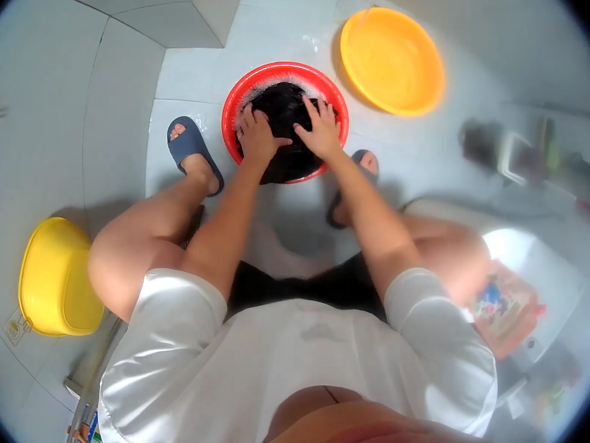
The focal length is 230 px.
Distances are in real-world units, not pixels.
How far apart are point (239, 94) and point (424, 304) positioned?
666 millimetres

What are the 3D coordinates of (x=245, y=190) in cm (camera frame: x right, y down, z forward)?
(-9.2, -5.8, 41.9)

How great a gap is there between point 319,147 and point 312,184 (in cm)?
30.2

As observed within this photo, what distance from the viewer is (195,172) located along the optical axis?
2.020 ft

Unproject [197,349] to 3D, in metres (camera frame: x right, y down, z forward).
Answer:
(-0.106, 0.143, 0.207)

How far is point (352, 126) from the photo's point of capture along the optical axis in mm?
740

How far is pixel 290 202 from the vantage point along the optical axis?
2.527 ft

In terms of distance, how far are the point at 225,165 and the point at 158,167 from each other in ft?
0.808

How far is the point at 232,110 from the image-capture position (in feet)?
1.957

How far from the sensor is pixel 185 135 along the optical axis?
0.640m

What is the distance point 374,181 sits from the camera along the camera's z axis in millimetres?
750

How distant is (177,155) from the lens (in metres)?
0.646

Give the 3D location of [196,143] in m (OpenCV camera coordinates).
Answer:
(-0.319, -0.253, 0.665)

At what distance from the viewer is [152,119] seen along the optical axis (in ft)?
2.075

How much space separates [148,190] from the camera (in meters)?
0.707

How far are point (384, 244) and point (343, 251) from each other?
503 mm
